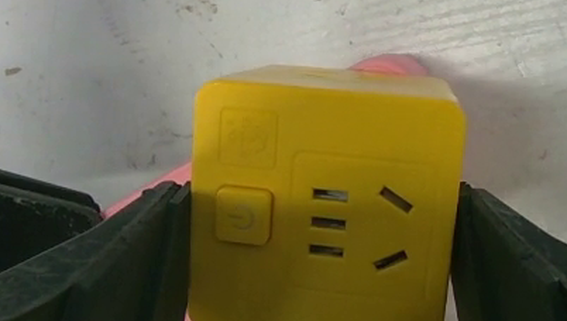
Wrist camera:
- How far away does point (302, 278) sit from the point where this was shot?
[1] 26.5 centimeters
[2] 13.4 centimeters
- [2]
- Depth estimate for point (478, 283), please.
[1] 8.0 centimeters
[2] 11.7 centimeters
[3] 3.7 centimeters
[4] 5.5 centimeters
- [2]
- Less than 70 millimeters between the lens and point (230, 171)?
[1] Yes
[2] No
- [2]
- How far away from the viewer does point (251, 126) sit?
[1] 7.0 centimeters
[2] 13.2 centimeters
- [2]
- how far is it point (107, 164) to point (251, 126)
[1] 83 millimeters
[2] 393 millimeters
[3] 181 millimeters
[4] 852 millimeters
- [3]
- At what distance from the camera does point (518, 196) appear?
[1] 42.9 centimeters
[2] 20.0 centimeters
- [2]
